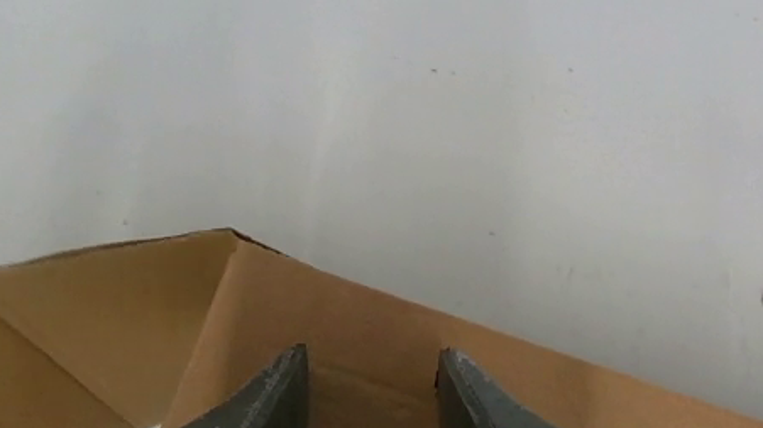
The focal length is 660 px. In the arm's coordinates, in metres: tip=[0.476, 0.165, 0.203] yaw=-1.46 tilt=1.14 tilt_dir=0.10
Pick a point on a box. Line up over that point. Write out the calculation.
Box: at (38, 364)
Where the gripper would land: (369, 366)
Error right in the picture ≈ -0.095 m
Error up in the picture ≈ 0.005 m
Picture right, in the arm's axes = (cos(yaw), sin(yaw)) = (cos(-1.46), sin(-1.46)) = (0.111, -0.994)
Picture up, in the arm's axes = (-sin(yaw), cos(yaw)) = (0.994, 0.111)
Move = error right * picture right + error up * picture up = -0.095 * (0.111, -0.994) + 0.005 * (0.994, 0.111) = (-0.006, 0.095) m
Target = tip + move = (0.476, 0.165) + (-0.006, 0.095) = (0.470, 0.260) m
Distance to move = sqrt((-0.006)^2 + 0.095^2) = 0.095 m
Already lined up (within 0.02 m)? 0.095 >= 0.02, so no
